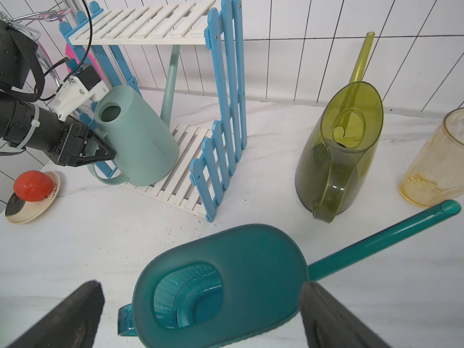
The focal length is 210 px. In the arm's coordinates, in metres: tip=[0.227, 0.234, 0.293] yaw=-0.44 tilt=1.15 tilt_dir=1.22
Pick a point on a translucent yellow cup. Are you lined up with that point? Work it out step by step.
Translucent yellow cup: pixel (430, 180)
Going straight down, the gripper lands at: (230, 320)
Gap right in the image ≈ 0.300 m
Gap up in the image ≈ 0.169 m
Image right, in the arm's axes = (cos(yaw), sin(yaw)) = (cos(-0.44), sin(-0.44)) = (0.905, -0.426)
Image up, in the arm's axes = (-sin(yaw), cos(yaw)) = (0.426, 0.905)
Move = gap right × image right + gap up × image up = 0.300 × (0.905, -0.426) + 0.169 × (0.426, 0.905) = (0.343, 0.025) m
Goal = tip + move = (0.227, 0.234) + (0.343, 0.025) = (0.570, 0.259) m
Distance to move = √(0.343² + 0.025²) = 0.344 m
Lined up (within 0.02 m)? 0.344 ≥ 0.02, so no
